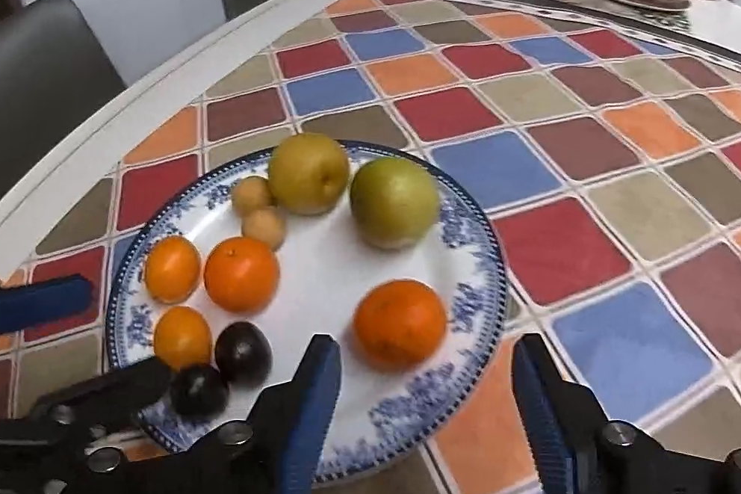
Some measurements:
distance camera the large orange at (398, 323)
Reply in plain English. It's about 7.4 in away.
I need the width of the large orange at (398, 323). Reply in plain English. Around 1.7 in across.
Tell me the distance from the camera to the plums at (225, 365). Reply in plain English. Close to 7.2 in.
